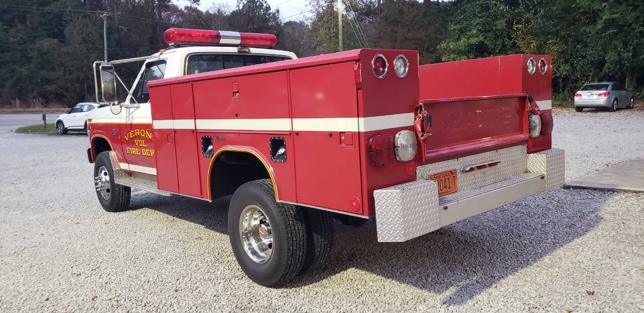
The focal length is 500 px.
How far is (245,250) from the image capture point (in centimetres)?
435

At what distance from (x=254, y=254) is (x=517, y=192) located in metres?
2.32

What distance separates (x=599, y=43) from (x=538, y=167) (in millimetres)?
25356

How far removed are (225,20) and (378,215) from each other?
56.7 metres

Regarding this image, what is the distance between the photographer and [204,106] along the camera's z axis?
4.58m

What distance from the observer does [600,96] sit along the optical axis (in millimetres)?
22969

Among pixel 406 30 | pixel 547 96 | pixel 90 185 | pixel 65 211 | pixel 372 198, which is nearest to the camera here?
pixel 372 198

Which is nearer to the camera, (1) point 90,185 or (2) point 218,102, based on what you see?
(2) point 218,102

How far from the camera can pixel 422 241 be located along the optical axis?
516cm

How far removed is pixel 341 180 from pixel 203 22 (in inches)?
2121

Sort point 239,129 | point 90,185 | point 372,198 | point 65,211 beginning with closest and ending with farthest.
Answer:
point 372,198 < point 239,129 < point 65,211 < point 90,185

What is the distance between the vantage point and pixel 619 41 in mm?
25172

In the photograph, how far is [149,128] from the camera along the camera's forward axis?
225 inches

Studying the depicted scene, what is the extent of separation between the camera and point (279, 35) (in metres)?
54.2

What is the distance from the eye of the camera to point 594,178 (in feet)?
25.0

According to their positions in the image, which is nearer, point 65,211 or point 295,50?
point 65,211

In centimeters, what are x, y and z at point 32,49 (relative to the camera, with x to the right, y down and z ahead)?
(-3119, -1159, 5400)

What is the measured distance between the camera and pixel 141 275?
4609mm

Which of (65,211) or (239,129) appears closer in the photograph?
(239,129)

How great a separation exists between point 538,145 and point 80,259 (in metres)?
4.74

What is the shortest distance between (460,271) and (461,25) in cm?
2966

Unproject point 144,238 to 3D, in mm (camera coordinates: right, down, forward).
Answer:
(-2062, 954, 5801)

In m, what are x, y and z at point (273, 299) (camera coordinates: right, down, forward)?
(-0.38, 1.13, 3.97)
